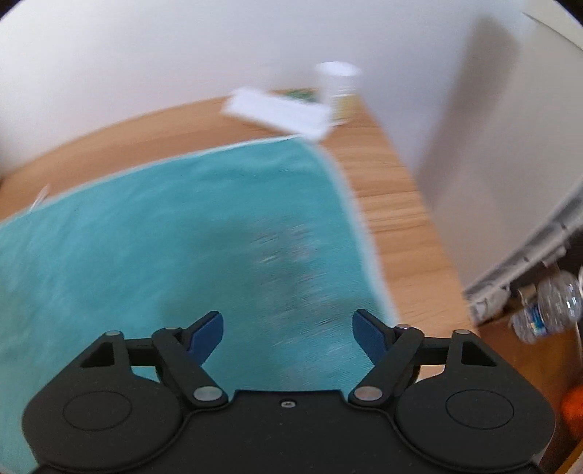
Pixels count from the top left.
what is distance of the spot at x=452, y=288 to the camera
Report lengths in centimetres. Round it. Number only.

23

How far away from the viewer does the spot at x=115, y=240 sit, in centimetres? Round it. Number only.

23

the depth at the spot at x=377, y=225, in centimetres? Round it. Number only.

25

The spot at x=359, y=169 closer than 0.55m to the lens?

Yes.

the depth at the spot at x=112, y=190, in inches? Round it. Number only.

10

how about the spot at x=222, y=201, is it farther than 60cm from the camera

No.

